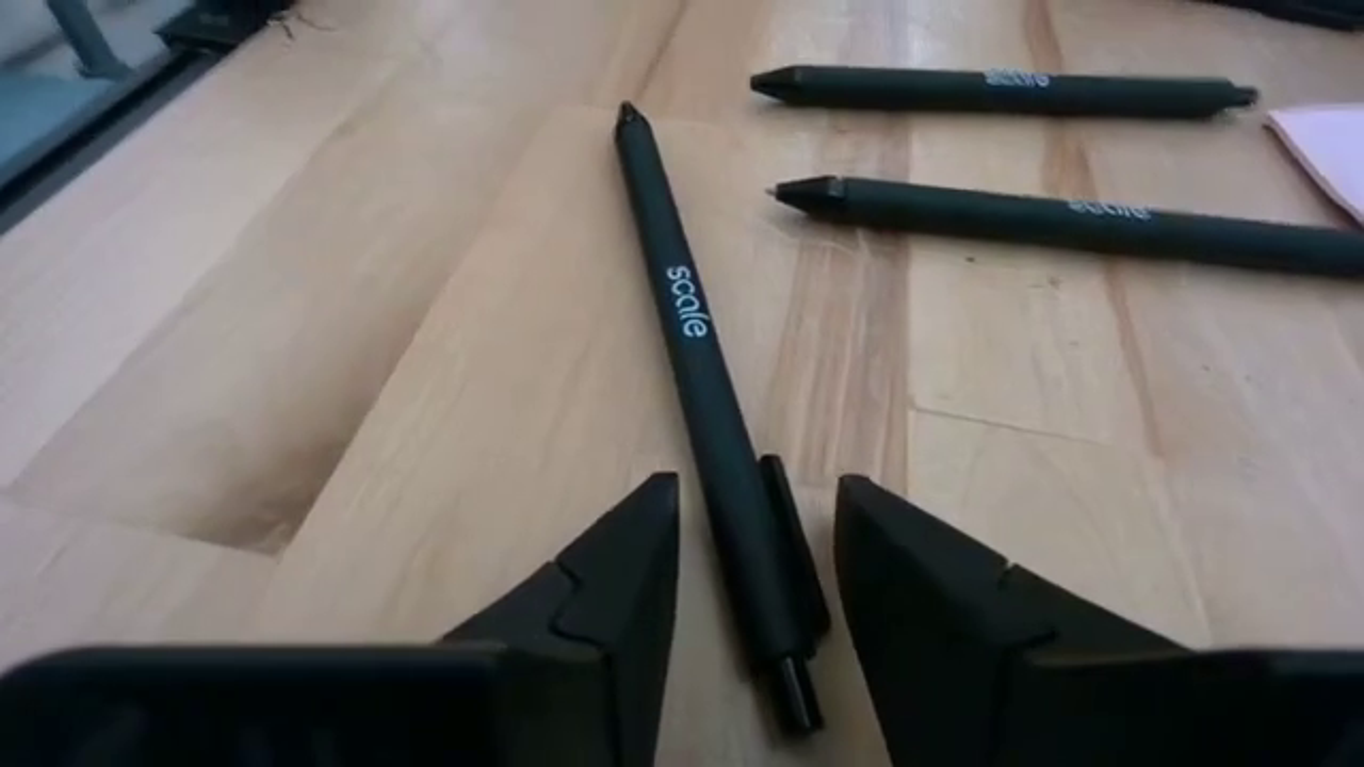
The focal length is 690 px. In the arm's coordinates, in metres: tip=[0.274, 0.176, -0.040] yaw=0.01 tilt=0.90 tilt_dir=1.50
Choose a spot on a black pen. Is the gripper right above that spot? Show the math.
Black pen: pixel (704, 371)
Spot straight below the gripper: (750, 507)
Gap right in the image: about -0.007 m
Gap up in the image: about 0.028 m
Image right, in the arm's axes = (cos(yaw), sin(yaw)) = (cos(0.01), sin(0.01)) = (1.000, 0.010)
Image up, in the arm's axes = (-sin(yaw), cos(yaw)) = (-0.010, 1.000)
Move = gap right * image right + gap up * image up = -0.007 * (1.000, 0.010) + 0.028 * (-0.010, 1.000) = (-0.007, 0.028) m
Target = tip + move = (0.274, 0.176) + (-0.007, 0.028) = (0.267, 0.204) m
Length of the move = sqrt((-0.007)^2 + 0.028^2) = 0.029 m
Lined up (within 0.02 m)? 0.029 >= 0.02, so no
